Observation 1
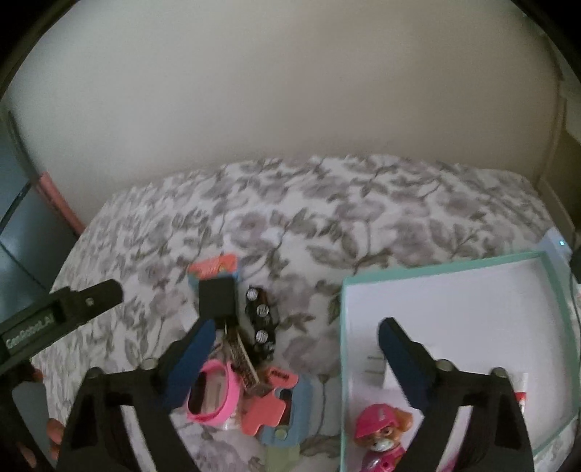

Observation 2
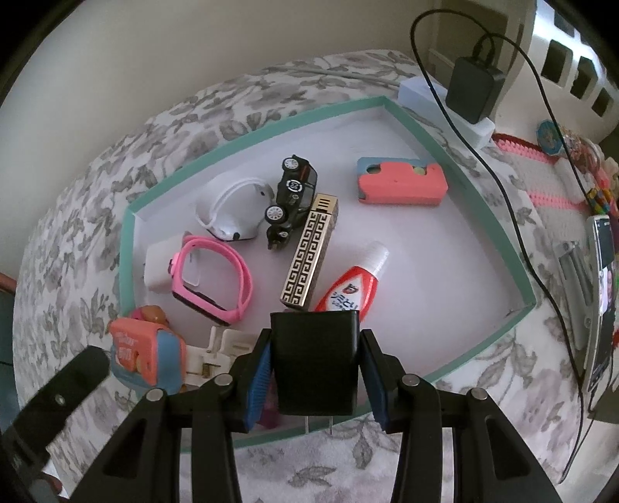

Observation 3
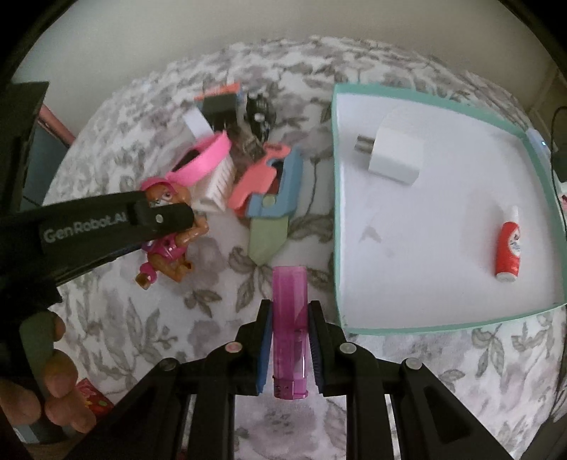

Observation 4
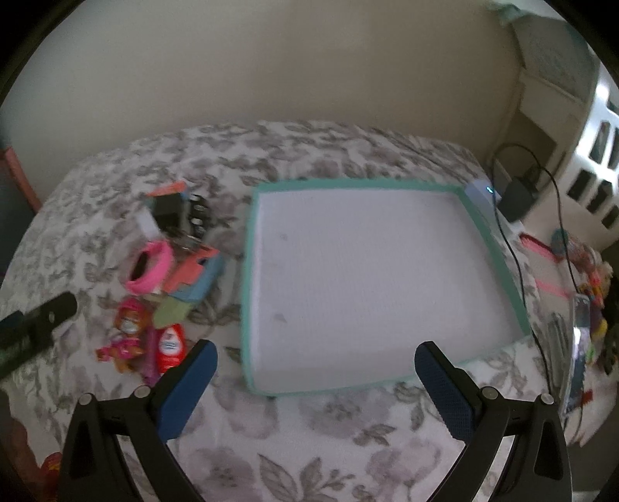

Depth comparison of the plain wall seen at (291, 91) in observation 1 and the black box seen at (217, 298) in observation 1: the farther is the plain wall.
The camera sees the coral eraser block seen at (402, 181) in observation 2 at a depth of 15.8 centimetres.
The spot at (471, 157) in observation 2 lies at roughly 18.4 centimetres from the camera.
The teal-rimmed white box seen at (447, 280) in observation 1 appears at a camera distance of 19.5 centimetres.
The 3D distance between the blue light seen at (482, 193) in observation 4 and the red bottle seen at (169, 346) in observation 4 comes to 46.2 centimetres.
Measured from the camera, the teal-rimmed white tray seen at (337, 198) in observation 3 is 14.4 centimetres away.
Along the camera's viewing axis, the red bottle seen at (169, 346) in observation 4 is 18.3 centimetres out.
